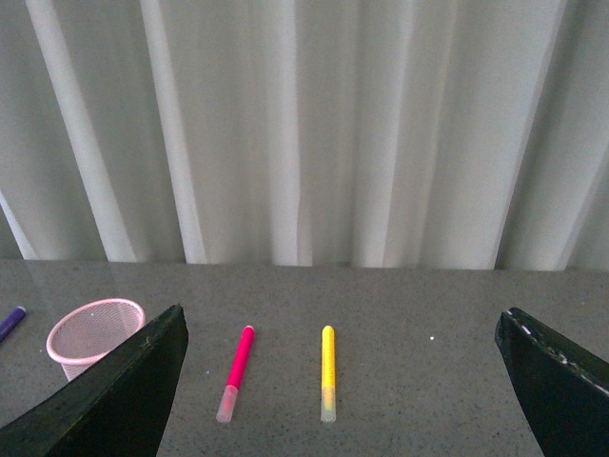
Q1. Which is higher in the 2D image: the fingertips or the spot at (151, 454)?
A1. The fingertips.

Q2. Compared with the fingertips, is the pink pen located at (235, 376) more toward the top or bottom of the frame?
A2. Bottom.

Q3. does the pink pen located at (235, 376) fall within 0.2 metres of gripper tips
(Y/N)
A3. N.

